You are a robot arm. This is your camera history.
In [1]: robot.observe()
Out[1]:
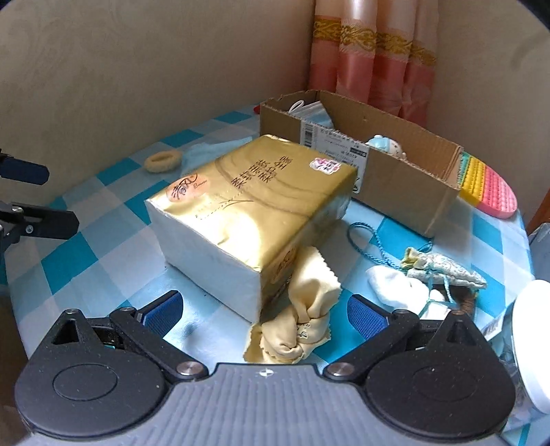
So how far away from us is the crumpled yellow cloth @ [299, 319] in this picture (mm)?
139 mm.

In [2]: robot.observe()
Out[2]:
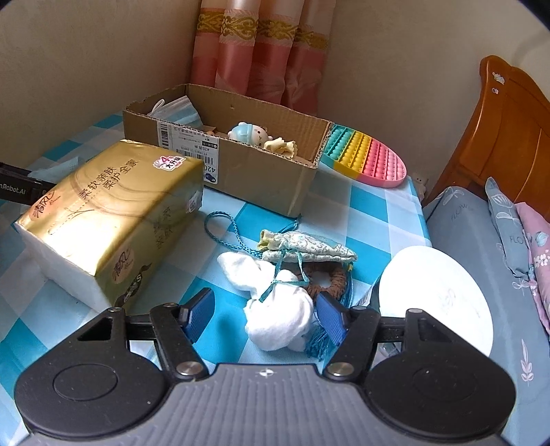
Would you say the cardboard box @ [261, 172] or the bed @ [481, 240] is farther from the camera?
The bed.

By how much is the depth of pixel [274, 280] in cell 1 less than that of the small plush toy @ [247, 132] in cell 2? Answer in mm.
147 mm.

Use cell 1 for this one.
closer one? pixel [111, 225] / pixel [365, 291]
Pixel [365, 291].

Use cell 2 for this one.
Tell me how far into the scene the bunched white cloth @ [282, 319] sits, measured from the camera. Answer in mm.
137 mm.

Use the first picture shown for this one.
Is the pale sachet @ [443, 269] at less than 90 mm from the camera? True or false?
False.

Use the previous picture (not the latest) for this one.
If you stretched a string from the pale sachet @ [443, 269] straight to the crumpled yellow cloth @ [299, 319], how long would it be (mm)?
116 mm.

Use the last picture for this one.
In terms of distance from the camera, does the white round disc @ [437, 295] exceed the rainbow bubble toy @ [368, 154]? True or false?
False.

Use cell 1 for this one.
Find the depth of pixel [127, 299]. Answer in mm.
166 mm.

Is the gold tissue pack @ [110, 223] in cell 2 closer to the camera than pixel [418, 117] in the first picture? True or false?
True.

